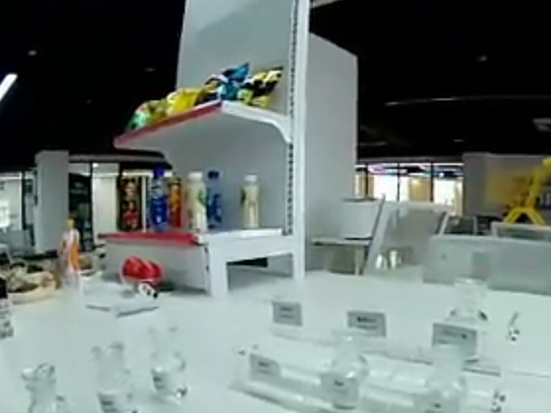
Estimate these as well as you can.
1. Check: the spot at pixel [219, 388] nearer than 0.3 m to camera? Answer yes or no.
No.
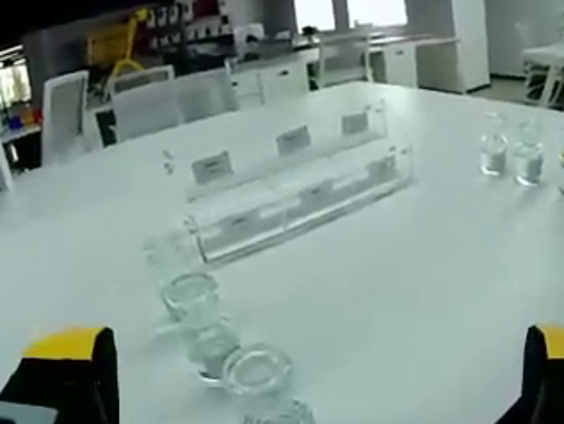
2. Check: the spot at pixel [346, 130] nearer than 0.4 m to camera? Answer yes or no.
No.
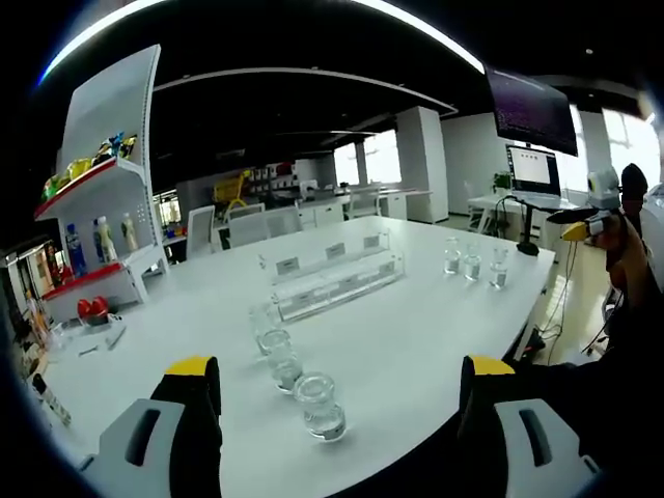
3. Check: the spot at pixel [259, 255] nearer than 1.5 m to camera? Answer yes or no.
Yes.
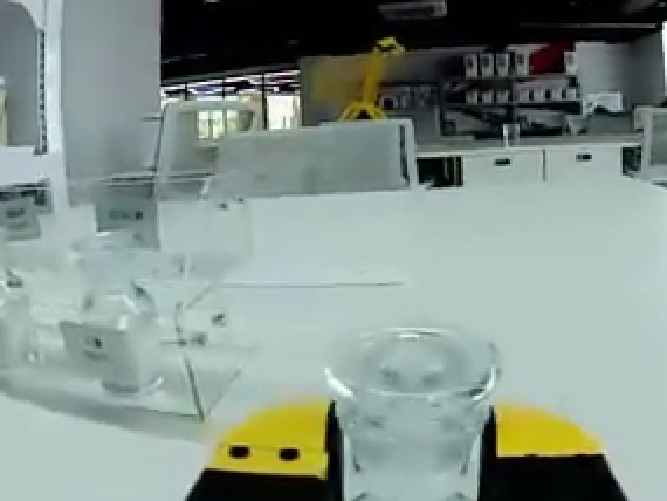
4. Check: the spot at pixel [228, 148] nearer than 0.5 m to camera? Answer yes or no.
No.
